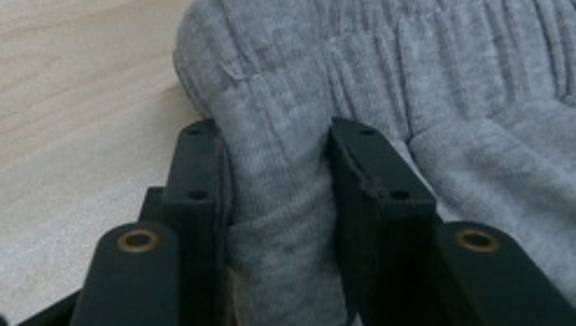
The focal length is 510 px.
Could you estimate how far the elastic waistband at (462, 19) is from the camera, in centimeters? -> about 13.9 centimeters
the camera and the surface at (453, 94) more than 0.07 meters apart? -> yes
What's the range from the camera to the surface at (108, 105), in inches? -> about 4.8 inches
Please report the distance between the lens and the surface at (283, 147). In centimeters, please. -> about 9.6 centimeters
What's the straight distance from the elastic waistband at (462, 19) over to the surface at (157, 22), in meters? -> about 0.083 meters
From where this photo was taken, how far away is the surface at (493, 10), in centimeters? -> about 14.4 centimeters
